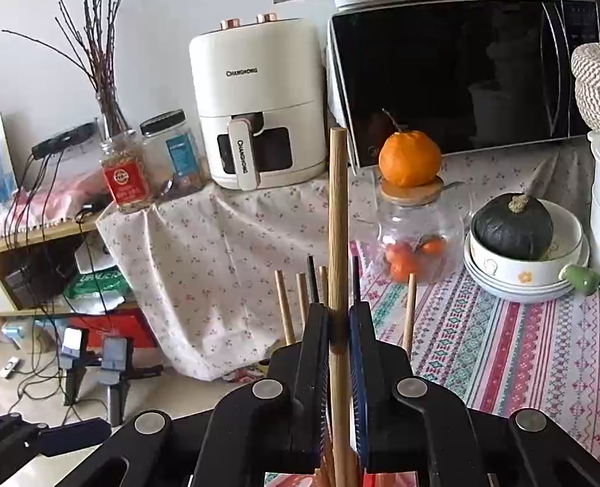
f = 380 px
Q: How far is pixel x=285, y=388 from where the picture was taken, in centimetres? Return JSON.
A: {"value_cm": 8.3}
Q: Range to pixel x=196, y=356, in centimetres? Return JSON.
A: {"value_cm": 74.3}
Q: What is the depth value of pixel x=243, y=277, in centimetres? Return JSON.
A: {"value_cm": 74.3}
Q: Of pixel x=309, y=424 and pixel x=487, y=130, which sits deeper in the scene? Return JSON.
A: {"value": "pixel x=487, y=130"}
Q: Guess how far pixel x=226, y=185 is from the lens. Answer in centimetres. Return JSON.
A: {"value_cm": 68.6}
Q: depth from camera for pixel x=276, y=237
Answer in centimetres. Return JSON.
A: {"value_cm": 70.1}
